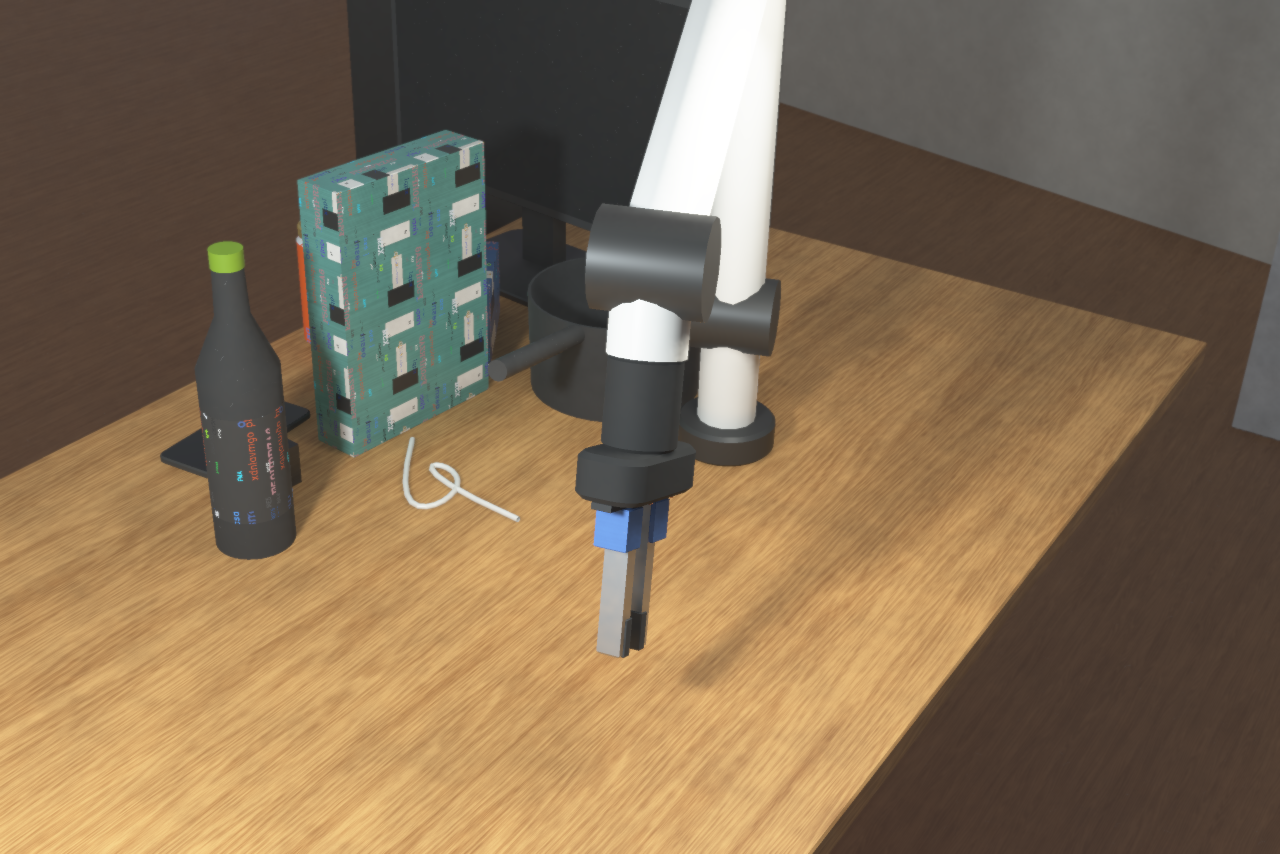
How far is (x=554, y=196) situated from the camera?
2003 mm

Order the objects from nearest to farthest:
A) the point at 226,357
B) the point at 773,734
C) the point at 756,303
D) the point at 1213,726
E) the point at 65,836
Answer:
the point at 65,836, the point at 773,734, the point at 226,357, the point at 756,303, the point at 1213,726

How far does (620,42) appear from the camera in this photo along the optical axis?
6.029ft

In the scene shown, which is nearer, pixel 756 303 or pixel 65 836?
pixel 65 836

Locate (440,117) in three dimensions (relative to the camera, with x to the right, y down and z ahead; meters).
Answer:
(-0.264, -0.409, 2.090)

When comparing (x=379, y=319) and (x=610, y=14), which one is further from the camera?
(x=610, y=14)

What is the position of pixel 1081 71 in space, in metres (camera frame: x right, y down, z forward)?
(1.251, -1.007, 4.481)

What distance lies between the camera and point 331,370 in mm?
1625

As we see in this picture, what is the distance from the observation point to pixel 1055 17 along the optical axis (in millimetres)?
4486

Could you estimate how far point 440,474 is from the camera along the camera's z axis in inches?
63.99

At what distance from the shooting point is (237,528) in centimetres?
147.4

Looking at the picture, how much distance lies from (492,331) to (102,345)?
206.5 cm

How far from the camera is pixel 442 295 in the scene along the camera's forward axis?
168.3cm

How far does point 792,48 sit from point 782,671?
4.15 meters

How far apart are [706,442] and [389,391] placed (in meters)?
0.34

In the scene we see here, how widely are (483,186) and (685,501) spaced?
0.40 metres

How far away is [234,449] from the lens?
4.696 feet
